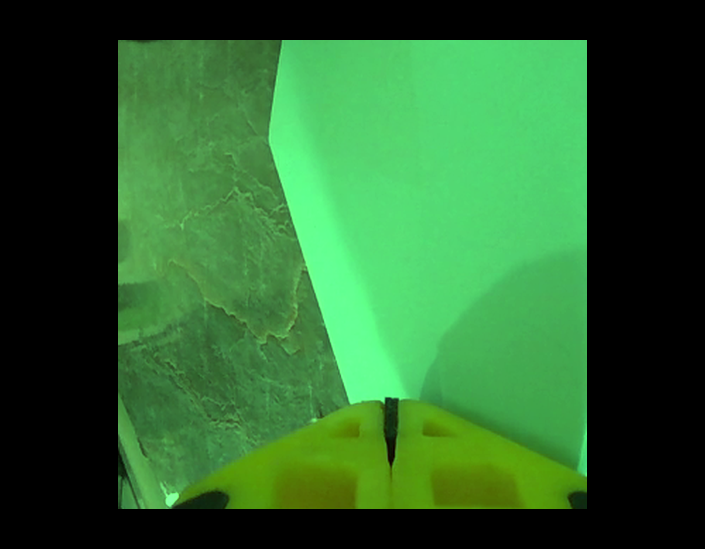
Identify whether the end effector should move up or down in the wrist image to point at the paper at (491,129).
up
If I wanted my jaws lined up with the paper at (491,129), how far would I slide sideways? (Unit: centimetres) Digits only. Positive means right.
+1.4
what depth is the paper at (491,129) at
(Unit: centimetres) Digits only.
8.2
